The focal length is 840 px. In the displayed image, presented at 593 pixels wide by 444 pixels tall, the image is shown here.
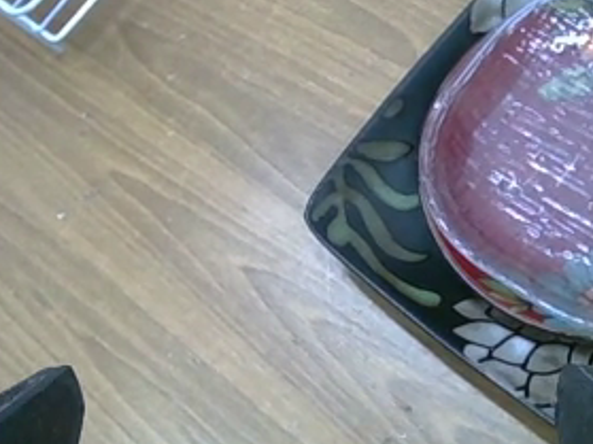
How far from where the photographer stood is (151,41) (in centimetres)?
46.8

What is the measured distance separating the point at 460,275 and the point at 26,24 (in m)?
0.293

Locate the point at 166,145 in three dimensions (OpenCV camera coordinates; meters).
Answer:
(-0.066, -0.038, 0.435)

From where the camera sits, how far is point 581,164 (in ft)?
1.073

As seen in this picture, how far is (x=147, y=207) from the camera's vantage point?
424 mm

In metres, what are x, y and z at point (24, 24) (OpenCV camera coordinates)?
(-0.150, -0.109, 0.478)

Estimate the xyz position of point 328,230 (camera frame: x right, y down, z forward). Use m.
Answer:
(0.014, 0.004, 0.354)

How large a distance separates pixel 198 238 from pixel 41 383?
0.271 meters

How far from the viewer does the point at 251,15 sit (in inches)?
17.73

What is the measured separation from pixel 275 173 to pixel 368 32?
8.5 cm

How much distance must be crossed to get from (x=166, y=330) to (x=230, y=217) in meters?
0.061

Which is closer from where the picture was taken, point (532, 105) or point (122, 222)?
point (532, 105)

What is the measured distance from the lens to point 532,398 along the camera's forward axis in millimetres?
298

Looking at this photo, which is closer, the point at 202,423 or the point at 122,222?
the point at 202,423

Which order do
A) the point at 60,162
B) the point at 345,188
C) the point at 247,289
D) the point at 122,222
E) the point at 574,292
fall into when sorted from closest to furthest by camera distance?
the point at 574,292
the point at 345,188
the point at 247,289
the point at 122,222
the point at 60,162

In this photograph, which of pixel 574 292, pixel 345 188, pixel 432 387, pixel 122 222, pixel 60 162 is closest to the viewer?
pixel 574 292

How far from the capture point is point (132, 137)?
445mm

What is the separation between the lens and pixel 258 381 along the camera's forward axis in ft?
1.201

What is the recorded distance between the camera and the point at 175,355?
38.6 cm

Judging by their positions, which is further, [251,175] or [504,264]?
[251,175]

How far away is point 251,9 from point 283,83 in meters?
0.053

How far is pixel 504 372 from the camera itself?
1.006 feet

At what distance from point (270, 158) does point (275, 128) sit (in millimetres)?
16
